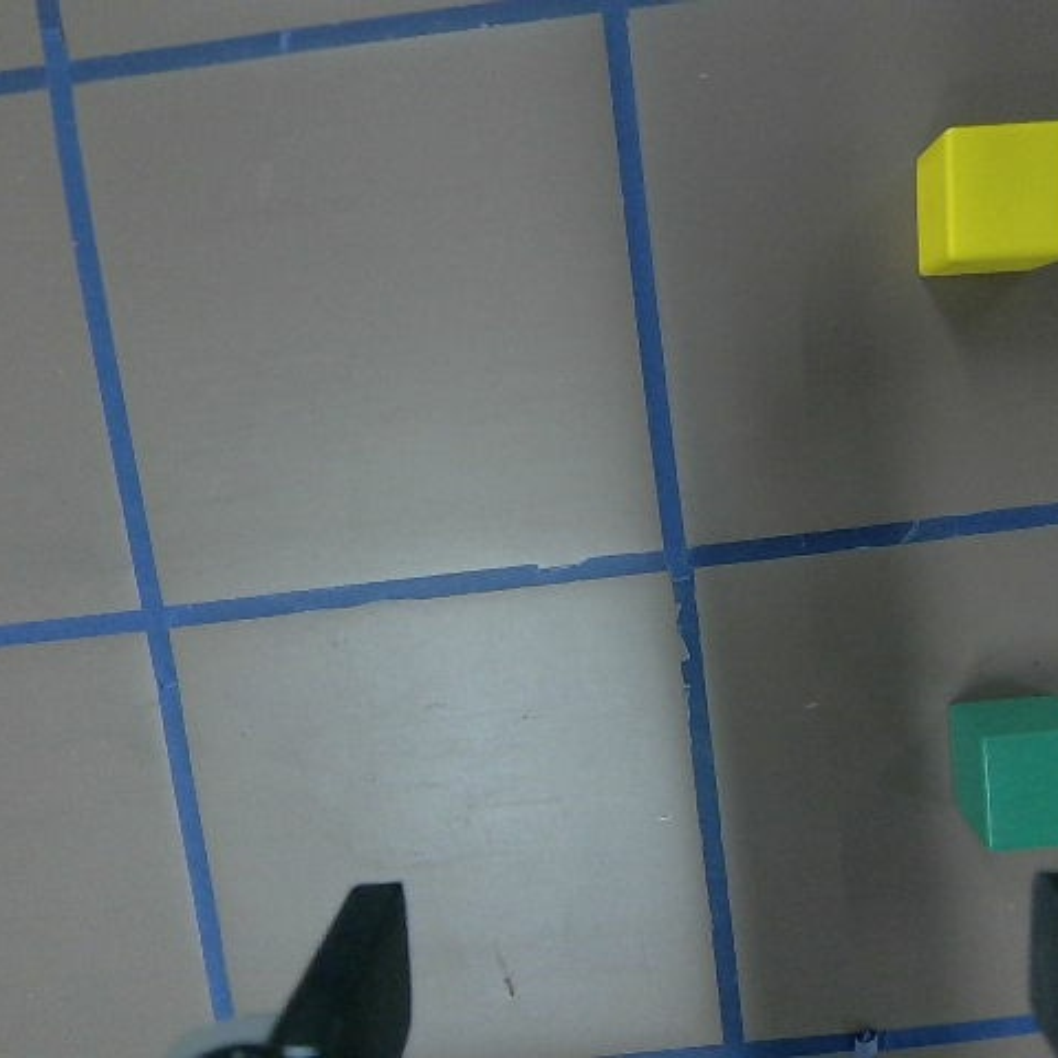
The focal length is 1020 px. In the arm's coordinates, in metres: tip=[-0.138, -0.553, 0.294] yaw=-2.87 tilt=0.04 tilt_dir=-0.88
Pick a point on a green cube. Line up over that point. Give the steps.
Green cube: pixel (1026, 754)
Spot straight below the gripper: (676, 609)
Offset right in the image ≈ 0.140 m
Offset up in the image ≈ -0.054 m
Image right, in the arm's axes = (cos(yaw), sin(yaw)) = (cos(-2.87), sin(-2.87)) = (-0.963, -0.268)
Image up, in the arm's axes = (-sin(yaw), cos(yaw)) = (0.268, -0.963)
Move = offset right * image right + offset up * image up = 0.140 * (-0.963, -0.268) + (-0.054) * (0.268, -0.963) = (-0.149, 0.014) m
Goal = tip + move = (-0.138, -0.553) + (-0.149, 0.014) = (-0.287, -0.539) m
Distance to move = sqrt((-0.149)^2 + 0.014^2) = 0.150 m
Lined up before moving (within 0.02 m)? 0.150 >= 0.02, so no
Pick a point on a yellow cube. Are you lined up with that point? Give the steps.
Yellow cube: pixel (995, 186)
Spot straight below the gripper: (676, 609)
Offset right in the image ≈ 0.121 m
Offset up in the image ≈ 0.168 m
Image right, in the arm's axes = (cos(yaw), sin(yaw)) = (cos(-2.87), sin(-2.87)) = (-0.963, -0.268)
Image up, in the arm's axes = (-sin(yaw), cos(yaw)) = (0.268, -0.963)
Move = offset right * image right + offset up * image up = 0.121 * (-0.963, -0.268) + 0.168 * (0.268, -0.963) = (-0.071, -0.194) m
Goal = tip + move = (-0.138, -0.553) + (-0.071, -0.194) = (-0.209, -0.747) m
Distance to move = sqrt((-0.071)^2 + (-0.194)^2) = 0.207 m
Lined up (within 0.02 m)? 0.207 >= 0.02, so no
